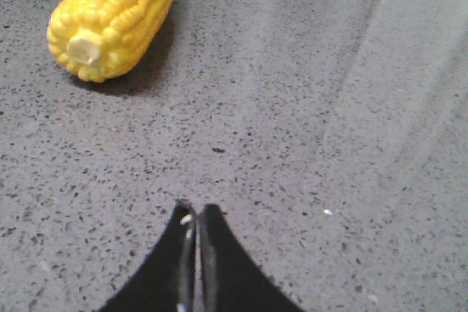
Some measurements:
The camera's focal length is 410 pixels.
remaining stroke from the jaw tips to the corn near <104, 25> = 10.8 cm
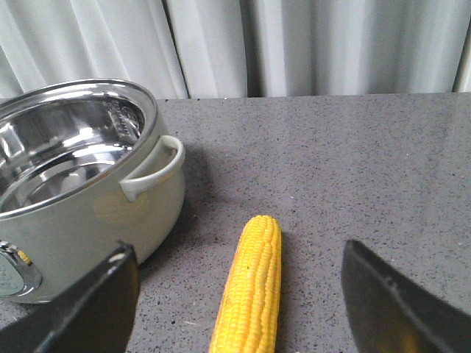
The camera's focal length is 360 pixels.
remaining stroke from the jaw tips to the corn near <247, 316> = 12.3 cm
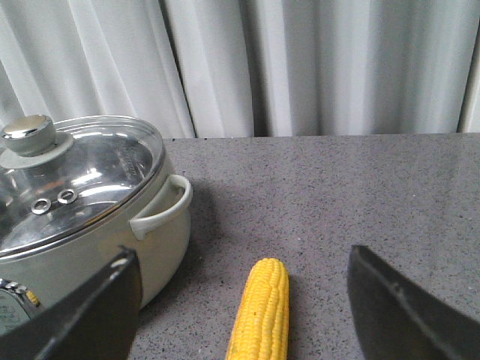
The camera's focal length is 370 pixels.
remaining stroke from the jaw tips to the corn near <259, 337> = 13.2 cm
